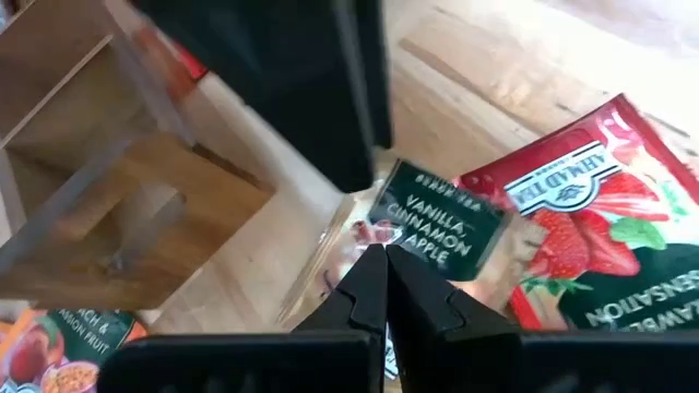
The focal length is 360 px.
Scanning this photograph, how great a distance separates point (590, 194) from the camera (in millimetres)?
110

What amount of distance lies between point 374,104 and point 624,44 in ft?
0.304

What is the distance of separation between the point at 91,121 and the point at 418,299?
167 millimetres

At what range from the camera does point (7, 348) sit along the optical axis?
0.535 feet

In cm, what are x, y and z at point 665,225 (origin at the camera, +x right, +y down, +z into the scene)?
(9.0, 0.8, 10.2)

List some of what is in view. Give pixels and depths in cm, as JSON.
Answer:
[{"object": "red strawberry sachet", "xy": [591, 218], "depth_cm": 10.8}]

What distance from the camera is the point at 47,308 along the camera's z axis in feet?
0.391

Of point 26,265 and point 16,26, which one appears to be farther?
point 16,26

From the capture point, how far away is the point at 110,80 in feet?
0.497

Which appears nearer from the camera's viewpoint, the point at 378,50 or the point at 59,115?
the point at 378,50

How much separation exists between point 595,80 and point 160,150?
0.148 meters

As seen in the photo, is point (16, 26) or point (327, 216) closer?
point (327, 216)

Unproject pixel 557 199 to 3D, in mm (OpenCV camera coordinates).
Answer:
(65, 1, 113)

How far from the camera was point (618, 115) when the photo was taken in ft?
0.387

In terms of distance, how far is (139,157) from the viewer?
10.3 centimetres

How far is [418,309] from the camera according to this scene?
68mm

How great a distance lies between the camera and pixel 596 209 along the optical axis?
0.357ft

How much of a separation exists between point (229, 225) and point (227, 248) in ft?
0.039
